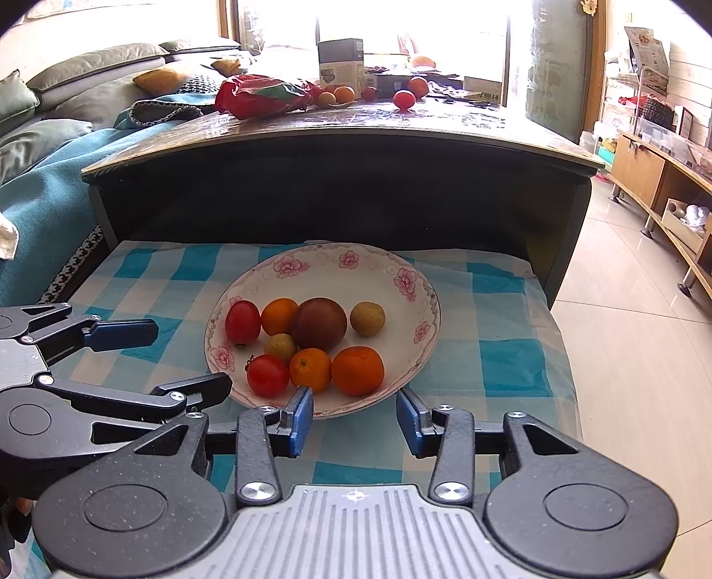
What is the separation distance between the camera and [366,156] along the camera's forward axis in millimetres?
269

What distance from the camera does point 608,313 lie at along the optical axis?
0.655 meters

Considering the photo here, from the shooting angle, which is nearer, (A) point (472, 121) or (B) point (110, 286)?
(A) point (472, 121)

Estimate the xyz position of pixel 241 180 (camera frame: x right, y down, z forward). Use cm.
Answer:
(-11.7, -13.8, 30.5)

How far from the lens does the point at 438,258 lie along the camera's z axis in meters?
0.319

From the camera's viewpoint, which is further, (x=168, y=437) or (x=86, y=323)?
(x=86, y=323)

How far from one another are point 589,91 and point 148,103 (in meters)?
2.712

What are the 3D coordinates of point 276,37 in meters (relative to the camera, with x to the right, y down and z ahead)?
(-0.630, -2.184, 1.853)

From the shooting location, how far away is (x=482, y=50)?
168.6 cm

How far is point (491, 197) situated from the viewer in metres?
0.277

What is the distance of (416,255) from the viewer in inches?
12.79

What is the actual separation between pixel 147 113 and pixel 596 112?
265.5 cm

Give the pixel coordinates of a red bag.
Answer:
[263, 96]

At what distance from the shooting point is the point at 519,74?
1.734 m

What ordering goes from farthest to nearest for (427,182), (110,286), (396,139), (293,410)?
(110,286) → (427,182) → (396,139) → (293,410)

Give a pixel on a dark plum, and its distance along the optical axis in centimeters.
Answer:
(319, 324), 22.2 centimeters

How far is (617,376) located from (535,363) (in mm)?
512

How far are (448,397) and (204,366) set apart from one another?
7.59 inches

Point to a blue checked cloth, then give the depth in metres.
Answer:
(499, 321), 0.257 metres

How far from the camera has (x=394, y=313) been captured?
0.261 m

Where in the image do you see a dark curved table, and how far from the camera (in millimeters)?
[338, 178], 291 millimeters

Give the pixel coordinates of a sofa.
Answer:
(45, 134)
